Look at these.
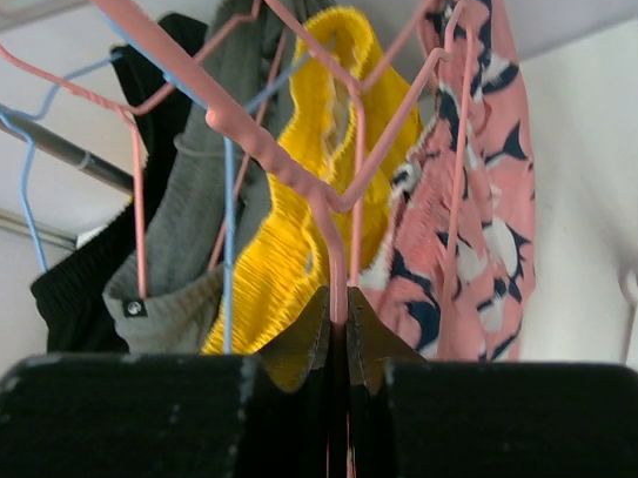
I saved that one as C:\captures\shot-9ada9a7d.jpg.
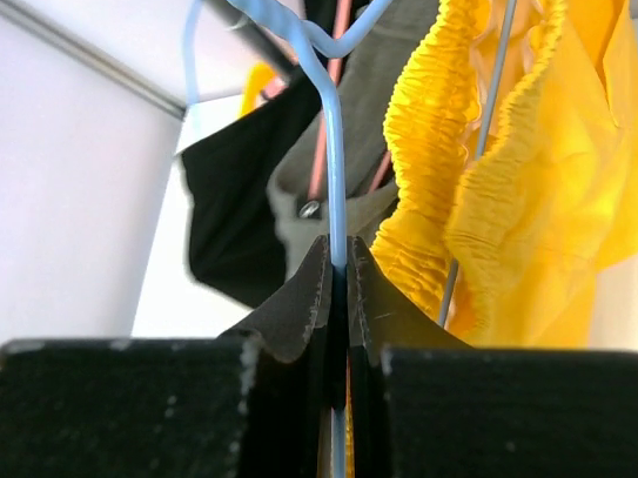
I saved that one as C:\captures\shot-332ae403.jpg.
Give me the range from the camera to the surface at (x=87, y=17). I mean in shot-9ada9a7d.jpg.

52 centimetres

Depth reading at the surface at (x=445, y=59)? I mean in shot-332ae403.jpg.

20 centimetres

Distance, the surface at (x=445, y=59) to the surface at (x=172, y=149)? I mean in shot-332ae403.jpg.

92 centimetres

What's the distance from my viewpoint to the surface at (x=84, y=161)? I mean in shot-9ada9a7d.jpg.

45 centimetres

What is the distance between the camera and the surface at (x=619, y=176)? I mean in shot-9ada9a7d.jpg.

53 centimetres

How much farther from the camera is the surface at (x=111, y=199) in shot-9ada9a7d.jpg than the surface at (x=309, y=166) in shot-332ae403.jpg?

58 centimetres

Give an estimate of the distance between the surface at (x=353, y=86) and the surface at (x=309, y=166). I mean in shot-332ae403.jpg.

7 centimetres

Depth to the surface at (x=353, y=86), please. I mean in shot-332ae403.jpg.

33 centimetres

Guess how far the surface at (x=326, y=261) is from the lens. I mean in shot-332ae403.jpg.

12 centimetres

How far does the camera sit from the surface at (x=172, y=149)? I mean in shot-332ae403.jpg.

103 centimetres

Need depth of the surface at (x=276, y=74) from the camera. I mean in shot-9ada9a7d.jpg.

42 centimetres

